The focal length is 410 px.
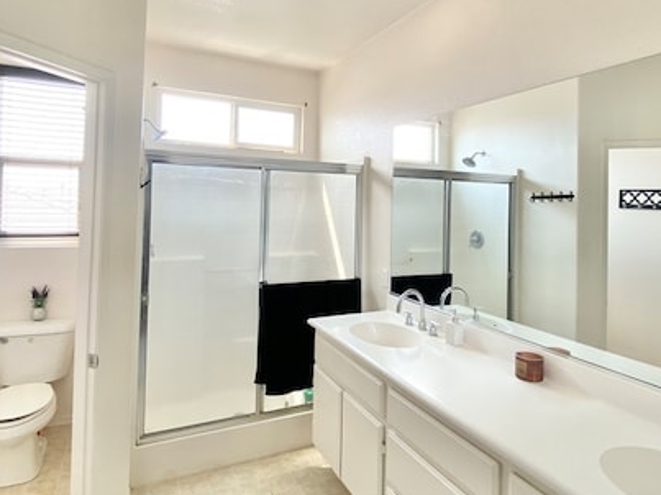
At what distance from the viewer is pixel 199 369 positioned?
8.72 feet

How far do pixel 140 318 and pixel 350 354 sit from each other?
1264 mm

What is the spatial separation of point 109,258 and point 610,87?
203 centimetres

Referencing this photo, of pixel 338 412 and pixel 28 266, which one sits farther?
pixel 28 266

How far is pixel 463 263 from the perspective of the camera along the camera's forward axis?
2.21 metres

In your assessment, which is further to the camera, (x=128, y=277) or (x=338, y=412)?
(x=338, y=412)

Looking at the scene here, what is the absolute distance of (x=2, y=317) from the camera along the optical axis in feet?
8.68

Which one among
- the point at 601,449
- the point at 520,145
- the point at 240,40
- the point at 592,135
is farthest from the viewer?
the point at 240,40

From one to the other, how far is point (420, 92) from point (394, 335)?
1371mm

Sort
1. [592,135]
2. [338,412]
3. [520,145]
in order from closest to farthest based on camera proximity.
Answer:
[592,135] < [520,145] < [338,412]

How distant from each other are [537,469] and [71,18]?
2.02m

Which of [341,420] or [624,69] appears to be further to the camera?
[341,420]

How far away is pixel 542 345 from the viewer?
173cm

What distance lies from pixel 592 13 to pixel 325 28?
5.01ft

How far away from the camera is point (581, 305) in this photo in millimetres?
1643

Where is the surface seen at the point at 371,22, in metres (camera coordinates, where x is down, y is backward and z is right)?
(-1.39, -2.37, 0.25)

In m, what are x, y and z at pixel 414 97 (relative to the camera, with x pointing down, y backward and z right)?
(-0.89, -2.30, 0.48)

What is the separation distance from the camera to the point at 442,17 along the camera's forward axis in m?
2.05

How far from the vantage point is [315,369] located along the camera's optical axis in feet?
8.04

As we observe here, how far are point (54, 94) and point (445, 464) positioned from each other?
10.1 ft

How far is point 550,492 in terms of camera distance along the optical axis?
111 cm

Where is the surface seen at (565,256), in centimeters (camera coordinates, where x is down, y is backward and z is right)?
(2, -172, 96)

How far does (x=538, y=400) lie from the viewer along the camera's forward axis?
58.5 inches
